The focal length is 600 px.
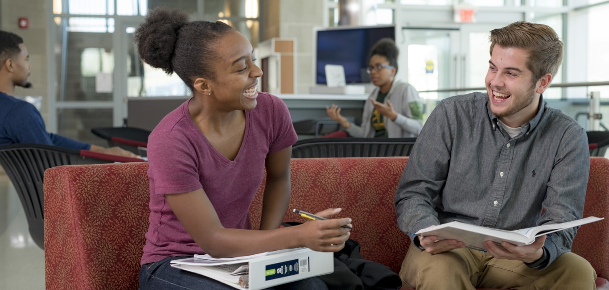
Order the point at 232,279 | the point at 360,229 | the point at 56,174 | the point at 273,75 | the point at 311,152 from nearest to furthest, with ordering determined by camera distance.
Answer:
1. the point at 232,279
2. the point at 56,174
3. the point at 360,229
4. the point at 311,152
5. the point at 273,75

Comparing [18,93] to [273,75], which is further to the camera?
[18,93]

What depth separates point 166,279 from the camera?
4.40ft

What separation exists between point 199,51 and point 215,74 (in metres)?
0.07

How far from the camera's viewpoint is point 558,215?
155 centimetres

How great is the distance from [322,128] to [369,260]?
10.0 feet

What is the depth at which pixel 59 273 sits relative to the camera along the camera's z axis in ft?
5.06

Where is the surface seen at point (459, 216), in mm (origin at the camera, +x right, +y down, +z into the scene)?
(446, 204, 1737)

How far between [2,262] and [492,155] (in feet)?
8.72

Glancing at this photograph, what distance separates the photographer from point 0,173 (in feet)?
24.5

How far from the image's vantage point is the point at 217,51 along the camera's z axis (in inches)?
55.9

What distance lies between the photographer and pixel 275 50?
652 centimetres

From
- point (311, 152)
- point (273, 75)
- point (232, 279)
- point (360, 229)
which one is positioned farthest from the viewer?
point (273, 75)

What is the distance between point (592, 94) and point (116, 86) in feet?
23.4

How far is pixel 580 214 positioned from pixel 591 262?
37 centimetres

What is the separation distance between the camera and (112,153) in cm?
271

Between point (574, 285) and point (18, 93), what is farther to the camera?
point (18, 93)

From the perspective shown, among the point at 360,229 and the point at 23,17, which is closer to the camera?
the point at 360,229

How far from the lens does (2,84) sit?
3.07 metres

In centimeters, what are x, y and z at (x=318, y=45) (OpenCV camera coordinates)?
(12, -85, 519)

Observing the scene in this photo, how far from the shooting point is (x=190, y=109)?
4.79 ft

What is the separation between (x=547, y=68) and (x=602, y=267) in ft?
2.24

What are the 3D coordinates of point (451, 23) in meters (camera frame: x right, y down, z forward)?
(2.30, -1.89, 9.42)
